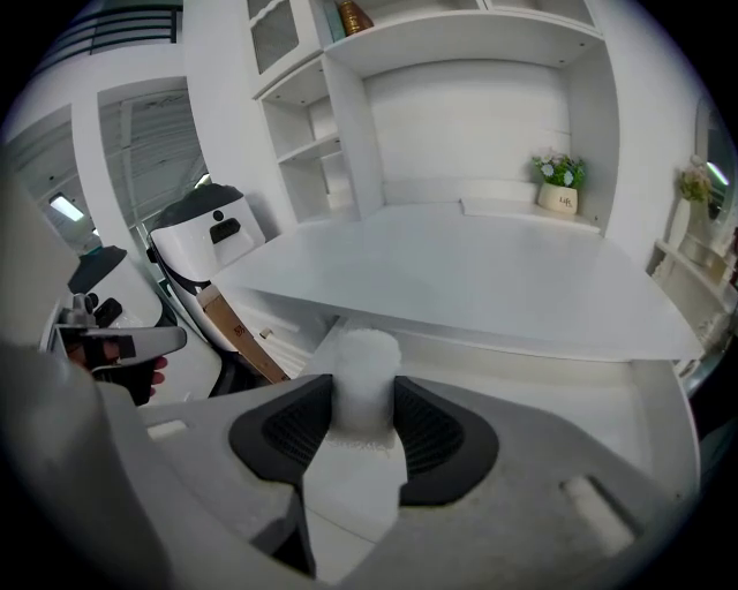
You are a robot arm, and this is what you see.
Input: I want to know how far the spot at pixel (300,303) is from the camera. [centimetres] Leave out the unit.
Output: 21.9
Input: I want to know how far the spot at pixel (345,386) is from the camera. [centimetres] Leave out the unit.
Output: 10.2
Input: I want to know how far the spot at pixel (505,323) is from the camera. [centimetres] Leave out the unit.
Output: 12.9
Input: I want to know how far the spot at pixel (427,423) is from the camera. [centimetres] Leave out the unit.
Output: 6.9
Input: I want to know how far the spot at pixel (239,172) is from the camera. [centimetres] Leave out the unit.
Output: 84.1
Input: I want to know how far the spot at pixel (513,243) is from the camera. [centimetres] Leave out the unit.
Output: 23.7
